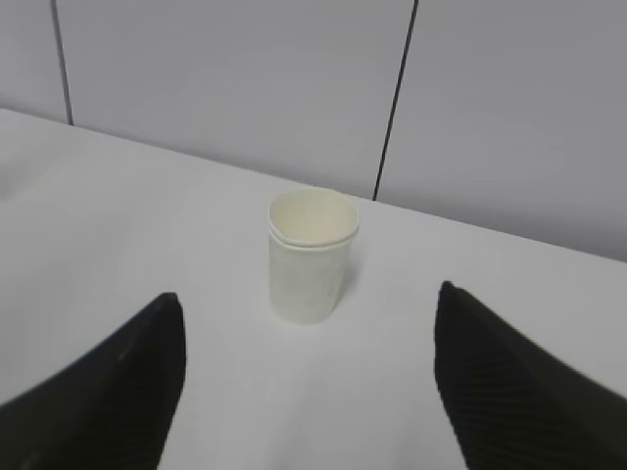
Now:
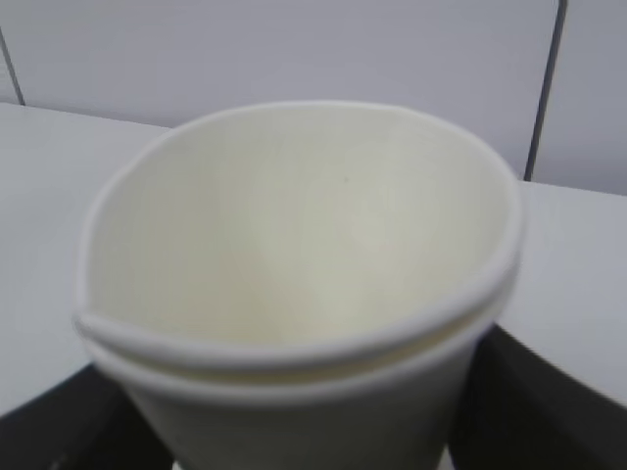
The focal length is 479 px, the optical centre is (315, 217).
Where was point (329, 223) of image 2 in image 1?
[298, 219]
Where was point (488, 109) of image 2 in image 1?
[358, 167]
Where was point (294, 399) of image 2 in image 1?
[302, 250]
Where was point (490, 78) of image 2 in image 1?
[359, 154]
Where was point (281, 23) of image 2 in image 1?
[260, 112]
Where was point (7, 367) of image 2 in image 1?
[163, 268]
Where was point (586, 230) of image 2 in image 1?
[391, 225]
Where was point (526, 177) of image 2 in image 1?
[374, 198]
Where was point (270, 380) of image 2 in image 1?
[299, 247]
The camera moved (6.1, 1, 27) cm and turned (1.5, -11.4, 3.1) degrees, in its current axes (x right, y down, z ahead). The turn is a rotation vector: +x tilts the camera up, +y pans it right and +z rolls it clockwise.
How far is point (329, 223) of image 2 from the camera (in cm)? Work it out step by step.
Match in image 1: (298, 219)
Lens distortion: small
Without the rotation = (298, 219) rotated by (-1.5, 11.4, -3.1) degrees = (394, 230)
Shift in x = 394 - 329 = 65 px
Pixels from centre = 394 - 315 = 79 px
Depth = (focal length · move right - pixels from centre · move ahead) / shift = (479 · 6.1 - 79 · 27) / 65 = (2921.9 - 2133) / 65 = 788.9 / 65 = 12.1 cm
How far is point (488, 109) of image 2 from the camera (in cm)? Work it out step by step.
Match in image 1: (358, 167)
Lens distortion: small
Without the rotation = (358, 167) rotated by (-1.5, 11.4, -3.1) degrees = (454, 173)
Shift in y = 173 - 109 = 64 px
Pixels from centre = 173 - 217 = -44 px
Depth = (focal length · move down - pixels from centre · move ahead) / shift = (479 · 1 - (-44) · 27) / 64 = (479 - (-1188)) / 64 = 1667 / 64 = 26.0 cm
